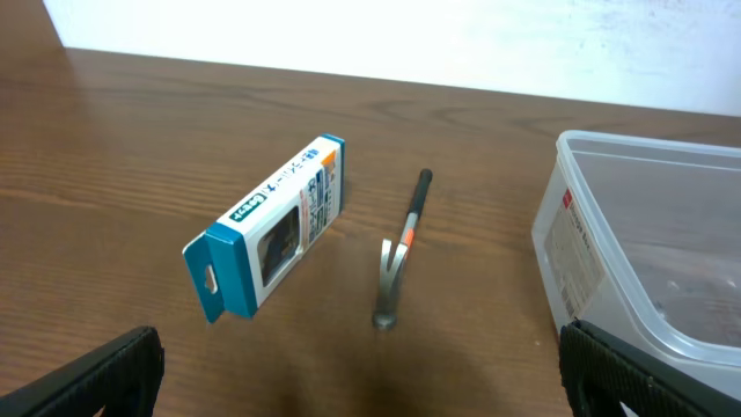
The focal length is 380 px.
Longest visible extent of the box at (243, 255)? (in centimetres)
around 14.5 centimetres

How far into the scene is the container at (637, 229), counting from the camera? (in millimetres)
Maybe 333 millimetres.

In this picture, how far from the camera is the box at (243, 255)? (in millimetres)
Somewhere near 226 millimetres.

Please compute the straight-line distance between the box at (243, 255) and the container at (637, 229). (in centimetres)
Roughly 33.2 centimetres.

